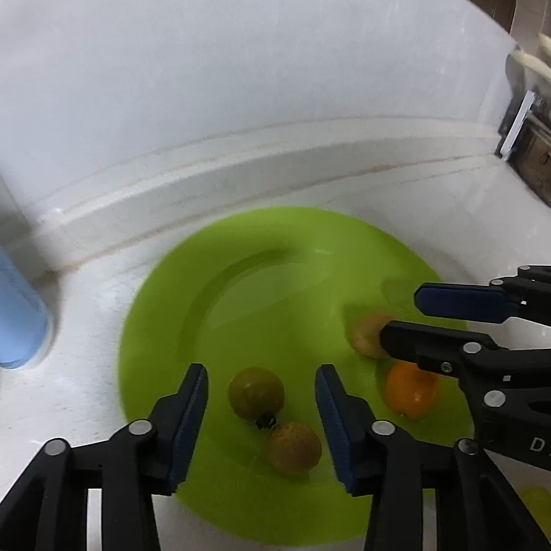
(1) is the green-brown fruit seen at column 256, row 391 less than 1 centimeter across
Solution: Nope
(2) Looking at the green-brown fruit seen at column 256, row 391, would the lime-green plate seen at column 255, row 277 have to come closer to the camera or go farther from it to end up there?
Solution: closer
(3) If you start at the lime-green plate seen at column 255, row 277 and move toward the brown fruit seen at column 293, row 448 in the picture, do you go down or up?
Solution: down
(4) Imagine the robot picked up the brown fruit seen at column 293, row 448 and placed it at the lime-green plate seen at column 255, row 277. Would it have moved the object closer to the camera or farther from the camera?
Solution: farther
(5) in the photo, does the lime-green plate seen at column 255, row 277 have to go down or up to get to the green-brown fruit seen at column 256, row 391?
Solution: down
